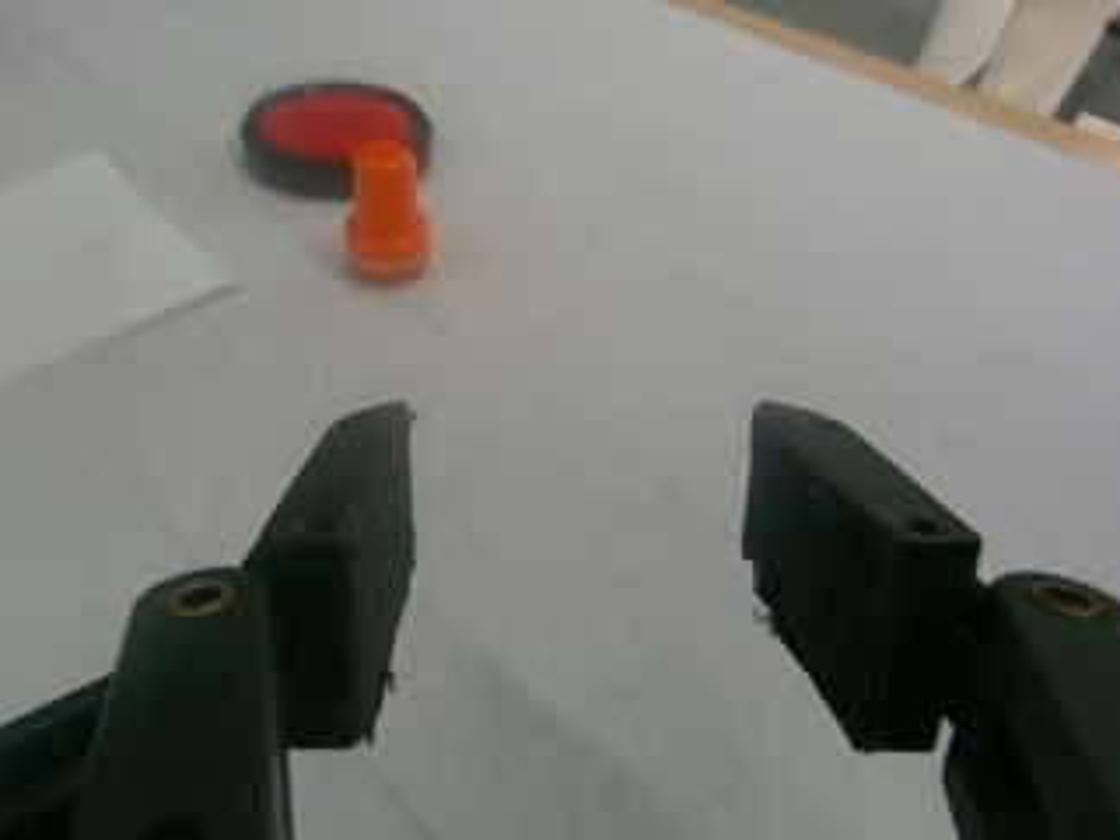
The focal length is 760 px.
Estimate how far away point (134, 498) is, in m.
0.172
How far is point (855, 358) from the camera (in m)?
0.228
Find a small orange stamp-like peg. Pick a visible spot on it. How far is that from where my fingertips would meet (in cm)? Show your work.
Where the fingertips would meet: at (573, 463), depth: about 11.2 cm
Small orange stamp-like peg: at (386, 229), depth: about 22.1 cm
Forward = object depth - fingertip depth = 22.1 - 11.2 = 10.9 cm
Right of the fingertips: about -4.6 cm
Down from the fingertips: about -6.2 cm
Distance = sqrt(forward^2 + right^2 + down^2) = sqrt(10.9^2 + (-4.6)^2 + (-6.2)^2) = 13.4 cm
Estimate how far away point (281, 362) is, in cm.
20.8
